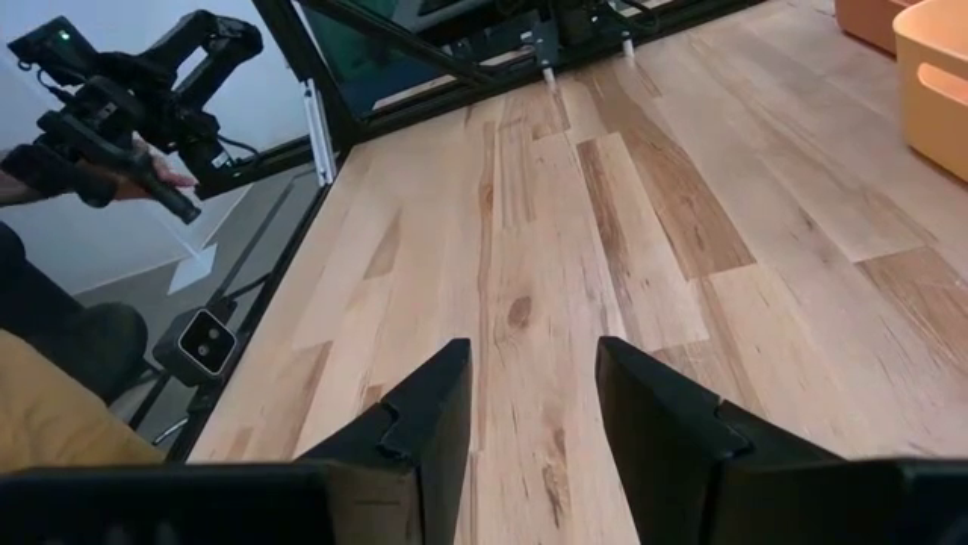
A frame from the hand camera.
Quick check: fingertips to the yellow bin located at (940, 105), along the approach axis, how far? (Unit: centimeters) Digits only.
20

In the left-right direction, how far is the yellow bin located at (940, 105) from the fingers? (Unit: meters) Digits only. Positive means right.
0.25

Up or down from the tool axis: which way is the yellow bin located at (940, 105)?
up

